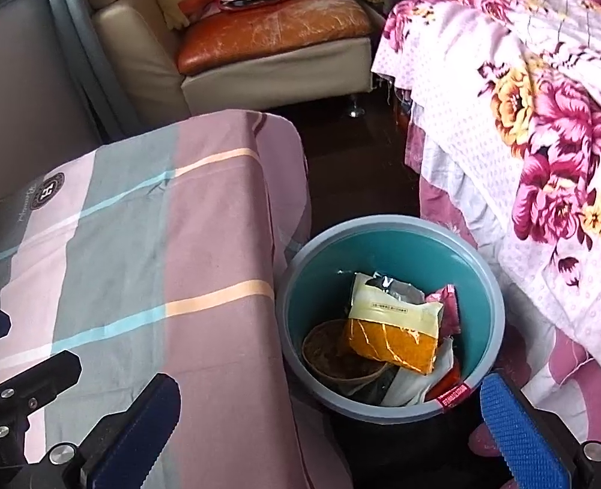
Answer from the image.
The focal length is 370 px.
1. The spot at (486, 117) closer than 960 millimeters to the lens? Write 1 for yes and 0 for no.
1
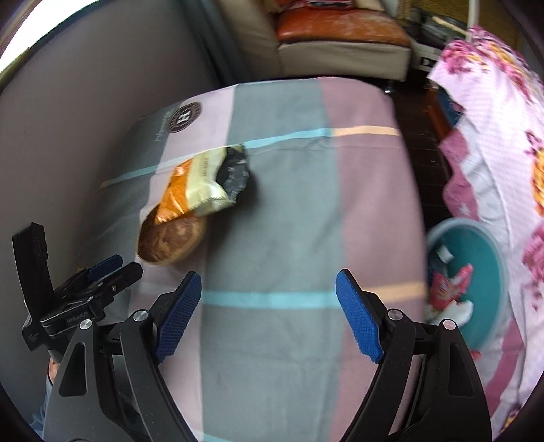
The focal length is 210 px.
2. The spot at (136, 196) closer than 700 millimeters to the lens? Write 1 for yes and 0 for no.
1
